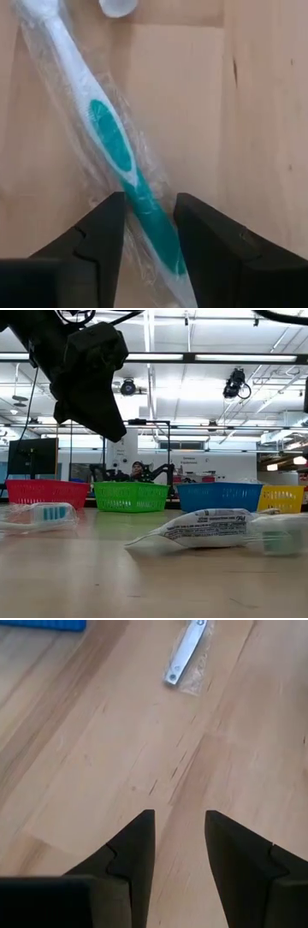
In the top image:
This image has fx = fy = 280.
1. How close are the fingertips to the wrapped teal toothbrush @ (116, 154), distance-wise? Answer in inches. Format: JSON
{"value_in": 1.0}
